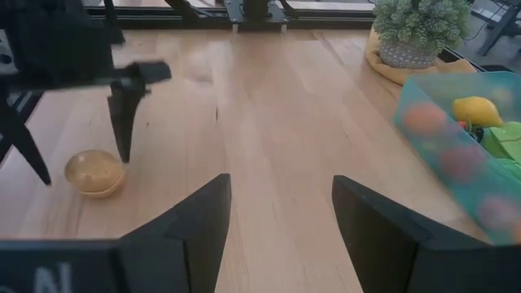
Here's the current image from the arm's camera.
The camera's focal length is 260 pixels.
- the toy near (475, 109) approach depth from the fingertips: 0.263 metres.
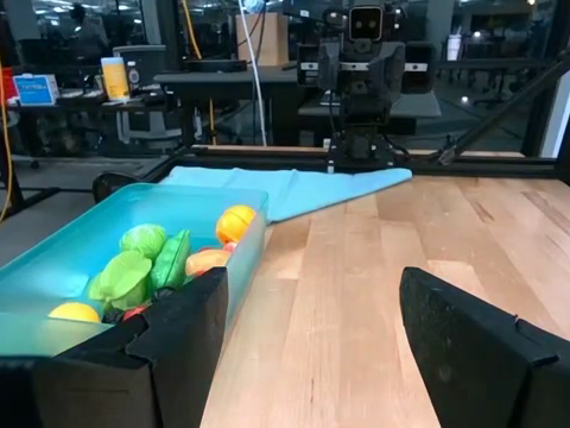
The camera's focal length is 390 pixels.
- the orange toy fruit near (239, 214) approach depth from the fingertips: 0.314 metres.
